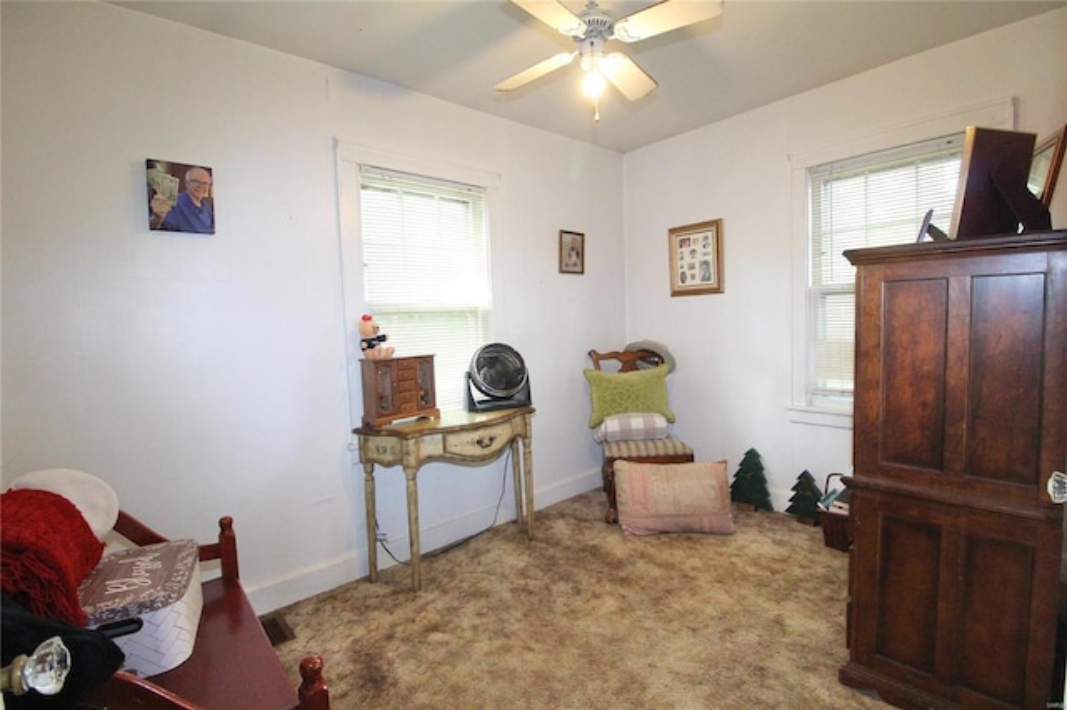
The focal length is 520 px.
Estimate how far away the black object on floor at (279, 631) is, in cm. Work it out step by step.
Edge pixels: (270, 613), (285, 643)
Real span ≈ 14.2 cm
Apparent span = √((285 − 270)² + (643 − 613)²) = 34 px
Depth = focal length × real span / apparent span = 520 × 14.2 / 34 = 217.2 cm
